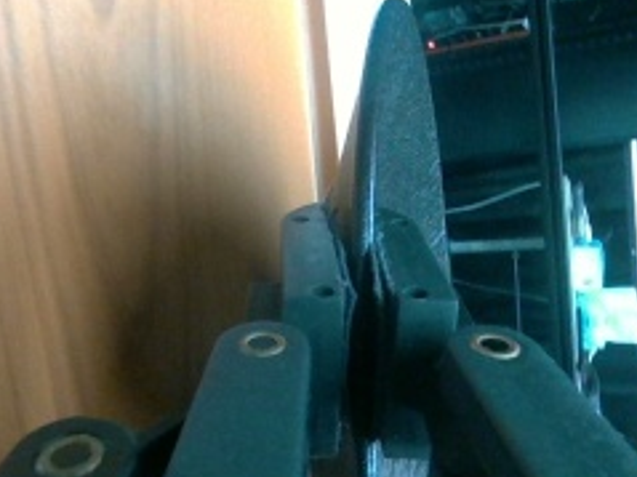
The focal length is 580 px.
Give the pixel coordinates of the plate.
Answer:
[395, 171]

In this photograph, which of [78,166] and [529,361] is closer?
[529,361]

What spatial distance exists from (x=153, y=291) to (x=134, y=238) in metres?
0.020

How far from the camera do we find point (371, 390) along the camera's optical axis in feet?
0.299

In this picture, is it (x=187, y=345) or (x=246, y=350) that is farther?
(x=187, y=345)

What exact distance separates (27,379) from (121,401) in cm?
3.5

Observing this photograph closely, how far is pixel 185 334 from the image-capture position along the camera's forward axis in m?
0.208

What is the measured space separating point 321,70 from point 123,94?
145 mm

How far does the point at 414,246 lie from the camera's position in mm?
98

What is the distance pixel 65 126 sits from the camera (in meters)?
0.167

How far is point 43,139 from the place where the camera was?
0.160m

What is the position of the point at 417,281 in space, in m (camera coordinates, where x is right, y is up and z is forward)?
(0.014, -0.006, 0.086)

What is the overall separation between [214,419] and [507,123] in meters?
1.790

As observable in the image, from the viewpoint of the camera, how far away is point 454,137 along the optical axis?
5.796 ft

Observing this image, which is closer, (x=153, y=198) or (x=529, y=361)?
(x=529, y=361)

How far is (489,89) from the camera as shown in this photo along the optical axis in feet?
5.935

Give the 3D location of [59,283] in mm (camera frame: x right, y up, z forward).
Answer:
(-73, -13, 161)

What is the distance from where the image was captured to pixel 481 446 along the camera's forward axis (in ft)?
0.206
